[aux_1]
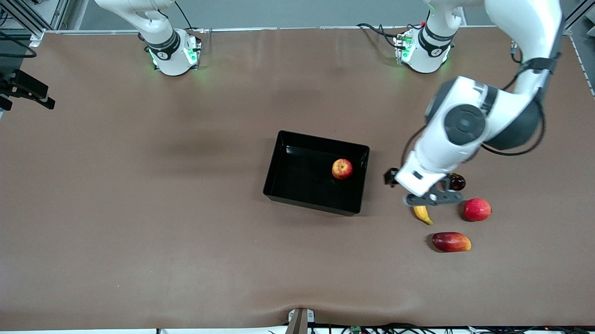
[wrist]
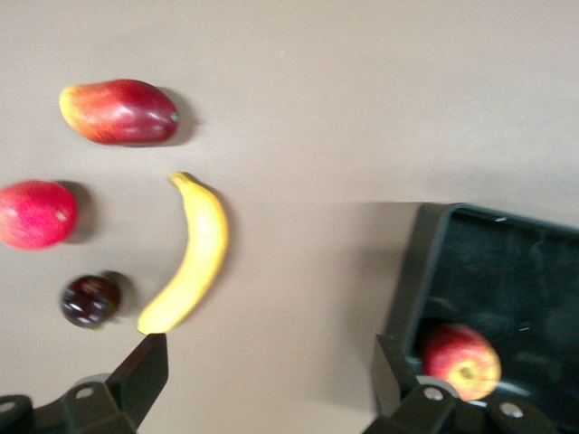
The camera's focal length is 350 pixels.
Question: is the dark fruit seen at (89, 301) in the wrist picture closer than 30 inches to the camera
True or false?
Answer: True.

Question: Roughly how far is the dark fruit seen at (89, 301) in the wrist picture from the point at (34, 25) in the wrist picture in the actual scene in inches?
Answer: 12.1 inches.

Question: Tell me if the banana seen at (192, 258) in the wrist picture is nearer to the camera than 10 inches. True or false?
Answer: False.

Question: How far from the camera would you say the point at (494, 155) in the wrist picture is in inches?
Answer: 14.5 inches.

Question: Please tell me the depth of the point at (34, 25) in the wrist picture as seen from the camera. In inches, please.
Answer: 15.0 inches.

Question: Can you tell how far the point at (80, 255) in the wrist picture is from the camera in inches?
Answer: 16.6 inches.

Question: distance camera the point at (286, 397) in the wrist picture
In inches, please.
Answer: 17.0 inches.

